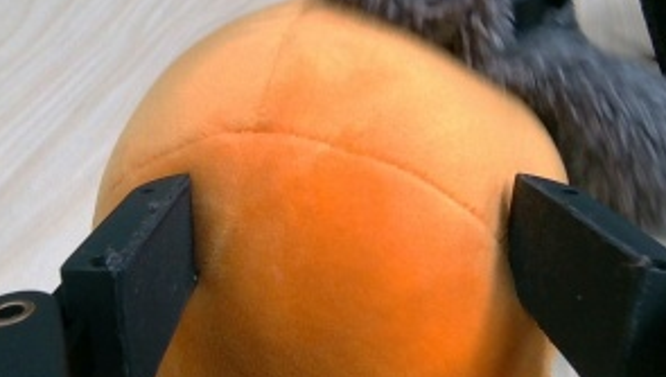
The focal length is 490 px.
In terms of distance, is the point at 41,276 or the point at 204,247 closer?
the point at 204,247

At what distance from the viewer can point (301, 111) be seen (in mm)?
89

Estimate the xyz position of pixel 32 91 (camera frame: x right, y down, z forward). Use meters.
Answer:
(-0.146, -0.047, 0.229)

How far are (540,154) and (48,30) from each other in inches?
10.37

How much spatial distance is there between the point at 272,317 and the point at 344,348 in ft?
0.045

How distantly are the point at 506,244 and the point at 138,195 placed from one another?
0.222ft

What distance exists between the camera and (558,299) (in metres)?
0.081

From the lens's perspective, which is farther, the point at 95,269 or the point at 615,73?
the point at 615,73

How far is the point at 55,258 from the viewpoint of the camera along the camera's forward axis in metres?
0.175

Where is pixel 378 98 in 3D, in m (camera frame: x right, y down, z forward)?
(0.009, -0.019, 0.103)

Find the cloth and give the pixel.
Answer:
[608, 116]

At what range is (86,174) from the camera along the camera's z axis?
0.659 ft

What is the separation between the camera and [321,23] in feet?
0.365

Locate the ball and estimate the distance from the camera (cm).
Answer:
(337, 231), 8.5 cm

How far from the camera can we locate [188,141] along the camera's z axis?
0.091 meters

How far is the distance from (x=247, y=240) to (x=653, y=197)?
109mm

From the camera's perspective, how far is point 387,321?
0.084 meters

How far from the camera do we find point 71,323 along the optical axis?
6.2 centimetres

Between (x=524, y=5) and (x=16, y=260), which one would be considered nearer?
(x=524, y=5)
